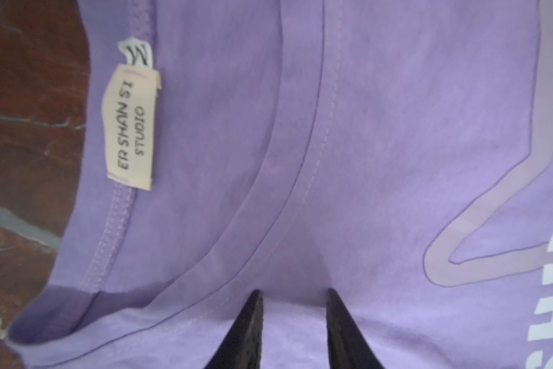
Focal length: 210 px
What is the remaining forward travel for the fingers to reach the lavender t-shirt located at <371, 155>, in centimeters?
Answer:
approximately 1.8cm
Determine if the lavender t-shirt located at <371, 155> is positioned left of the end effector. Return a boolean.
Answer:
false
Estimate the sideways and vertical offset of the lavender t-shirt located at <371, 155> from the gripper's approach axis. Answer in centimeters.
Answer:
right by 3.3cm and up by 6.0cm
